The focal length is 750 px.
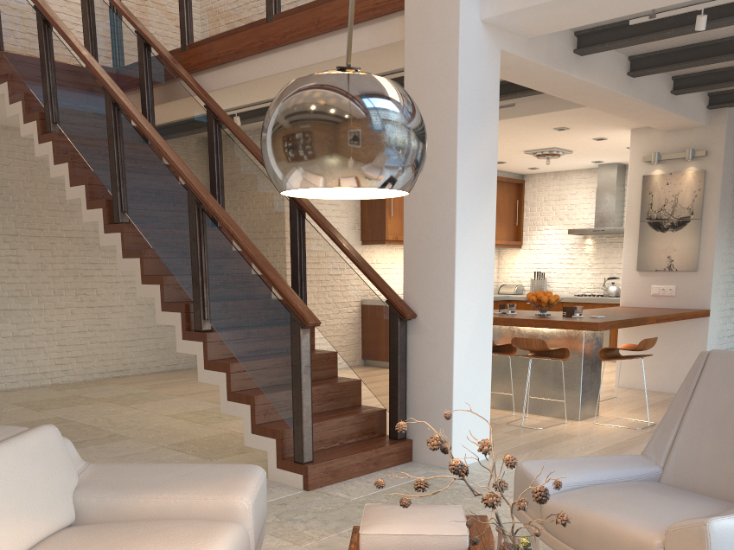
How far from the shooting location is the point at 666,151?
27.1 feet

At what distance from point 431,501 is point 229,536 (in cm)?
196

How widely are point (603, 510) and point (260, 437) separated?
8.47 ft

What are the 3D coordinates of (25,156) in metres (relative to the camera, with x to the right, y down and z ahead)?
(-3.79, -1.28, 8.86)

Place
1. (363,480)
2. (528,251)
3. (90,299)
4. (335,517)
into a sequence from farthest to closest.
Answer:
1. (528,251)
2. (90,299)
3. (363,480)
4. (335,517)

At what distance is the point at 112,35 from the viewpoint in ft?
25.1

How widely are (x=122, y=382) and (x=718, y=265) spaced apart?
6.85 meters

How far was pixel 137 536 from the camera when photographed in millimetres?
2514

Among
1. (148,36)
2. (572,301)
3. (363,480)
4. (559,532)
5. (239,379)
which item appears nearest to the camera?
(559,532)

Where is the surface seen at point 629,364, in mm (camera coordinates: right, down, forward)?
(2978, 999, 8467)

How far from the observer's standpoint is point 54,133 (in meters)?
6.54

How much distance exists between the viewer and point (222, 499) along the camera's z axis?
9.28ft

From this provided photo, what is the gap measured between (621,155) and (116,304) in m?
6.86

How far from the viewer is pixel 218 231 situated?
5.12 meters

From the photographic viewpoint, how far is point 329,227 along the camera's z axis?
223 inches

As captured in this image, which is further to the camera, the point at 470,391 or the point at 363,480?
the point at 470,391

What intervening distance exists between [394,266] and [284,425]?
20.9 ft

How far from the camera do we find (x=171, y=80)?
23.0 feet

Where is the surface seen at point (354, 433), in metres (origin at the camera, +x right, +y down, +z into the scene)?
(-0.09, 1.09, 5.14)

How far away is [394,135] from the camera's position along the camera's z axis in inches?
55.2

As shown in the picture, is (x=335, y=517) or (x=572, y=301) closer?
(x=335, y=517)

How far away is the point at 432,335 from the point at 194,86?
314cm

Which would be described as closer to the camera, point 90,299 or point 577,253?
point 90,299
